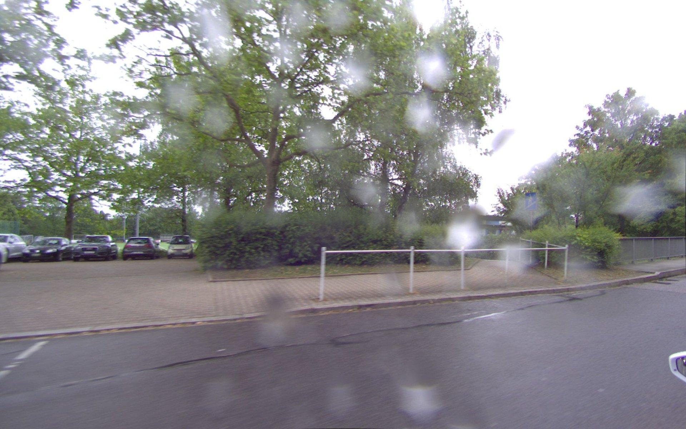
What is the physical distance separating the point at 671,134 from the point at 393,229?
29.6 metres

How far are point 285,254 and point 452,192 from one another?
307 inches

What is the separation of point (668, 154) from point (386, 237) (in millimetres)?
28675

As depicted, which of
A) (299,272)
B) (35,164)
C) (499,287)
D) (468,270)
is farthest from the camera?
(35,164)

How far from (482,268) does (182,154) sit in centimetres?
1200

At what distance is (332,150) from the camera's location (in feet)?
54.4

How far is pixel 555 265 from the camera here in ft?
37.8

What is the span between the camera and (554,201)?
1313 cm

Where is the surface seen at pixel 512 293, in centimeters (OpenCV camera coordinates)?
(393, 173, 828)

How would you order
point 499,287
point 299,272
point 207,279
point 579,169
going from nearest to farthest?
point 499,287 < point 207,279 < point 299,272 < point 579,169

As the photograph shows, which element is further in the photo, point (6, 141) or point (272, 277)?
point (6, 141)

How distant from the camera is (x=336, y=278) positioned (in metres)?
9.49

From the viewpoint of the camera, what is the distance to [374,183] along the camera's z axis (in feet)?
68.4

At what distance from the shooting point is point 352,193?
20.3 meters

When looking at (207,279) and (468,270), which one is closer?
(207,279)

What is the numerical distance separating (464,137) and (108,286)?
33.8 feet

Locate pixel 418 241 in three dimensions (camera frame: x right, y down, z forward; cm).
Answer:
(254, 82, 1225)

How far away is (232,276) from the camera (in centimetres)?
974

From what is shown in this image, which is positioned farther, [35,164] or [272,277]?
[35,164]

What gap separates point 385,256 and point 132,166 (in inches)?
781

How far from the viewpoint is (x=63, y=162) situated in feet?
84.8

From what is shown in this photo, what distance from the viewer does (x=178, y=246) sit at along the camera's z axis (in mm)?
23234

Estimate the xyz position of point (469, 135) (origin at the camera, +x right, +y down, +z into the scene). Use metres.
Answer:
(3.73, -2.35, 10.58)
